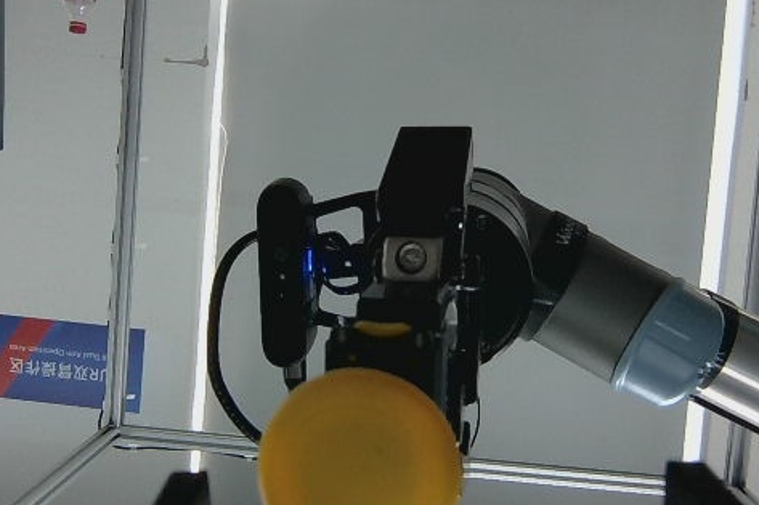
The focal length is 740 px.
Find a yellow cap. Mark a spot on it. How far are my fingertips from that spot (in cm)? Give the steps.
Where the fingertips would meet: at (435, 488), depth ~ 16.0 cm
Yellow cap: at (360, 459), depth ~ 13.6 cm
Ahead = object depth - fingertip depth = 13.6 - 16.0 = -2.4 cm
Right of the fingertips ~ -1.5 cm
Down from the fingertips ~ -1.4 cm
Straight-line distance = sqrt(ahead**2 + right**2 + down**2) = sqrt((-2.4)**2 + (-1.5)**2 + (-1.4)**2) = 3.2 cm
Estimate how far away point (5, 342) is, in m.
2.48
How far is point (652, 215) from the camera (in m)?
2.28
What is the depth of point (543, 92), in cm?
228.3
